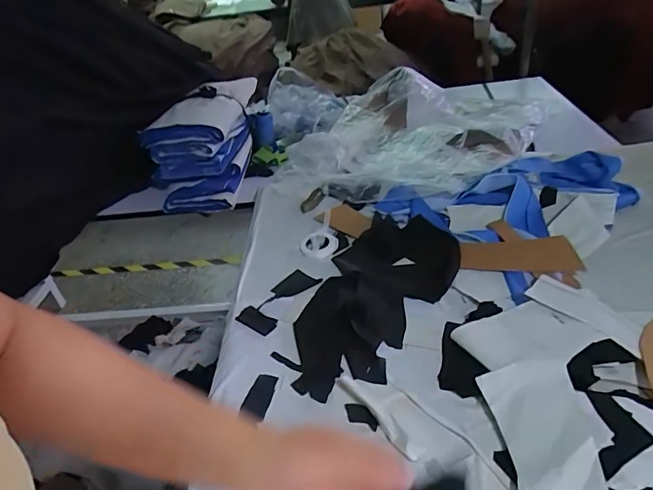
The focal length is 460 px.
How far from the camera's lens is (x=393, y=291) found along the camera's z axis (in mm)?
649

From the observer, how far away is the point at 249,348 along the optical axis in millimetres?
645

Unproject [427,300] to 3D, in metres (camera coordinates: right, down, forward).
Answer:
(0.139, 0.077, 0.633)

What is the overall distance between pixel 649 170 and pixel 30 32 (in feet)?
3.87

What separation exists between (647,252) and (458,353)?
370 mm

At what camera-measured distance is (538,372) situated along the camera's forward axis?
1.569 ft

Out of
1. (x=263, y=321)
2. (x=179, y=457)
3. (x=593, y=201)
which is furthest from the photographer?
(x=593, y=201)

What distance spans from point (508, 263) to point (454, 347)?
0.618ft

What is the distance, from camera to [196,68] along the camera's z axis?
4.050ft

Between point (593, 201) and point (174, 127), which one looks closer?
point (593, 201)

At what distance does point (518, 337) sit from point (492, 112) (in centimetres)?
89.9

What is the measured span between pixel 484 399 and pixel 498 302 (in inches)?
6.42

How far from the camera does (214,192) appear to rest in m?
1.03

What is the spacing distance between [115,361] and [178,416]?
0.06 metres

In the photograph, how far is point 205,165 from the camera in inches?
40.68

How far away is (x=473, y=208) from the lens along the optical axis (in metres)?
0.76

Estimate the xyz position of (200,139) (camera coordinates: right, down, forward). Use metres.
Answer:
(-0.281, -0.236, 1.016)

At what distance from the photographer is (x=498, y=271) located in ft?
2.16

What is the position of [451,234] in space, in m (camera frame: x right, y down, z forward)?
(0.198, -0.017, 0.727)

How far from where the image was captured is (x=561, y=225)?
2.295ft

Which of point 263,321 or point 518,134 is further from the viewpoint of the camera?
point 518,134

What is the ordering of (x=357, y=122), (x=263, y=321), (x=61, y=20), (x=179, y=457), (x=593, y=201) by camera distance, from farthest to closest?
(x=357, y=122)
(x=61, y=20)
(x=593, y=201)
(x=263, y=321)
(x=179, y=457)

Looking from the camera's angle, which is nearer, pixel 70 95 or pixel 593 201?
pixel 593 201
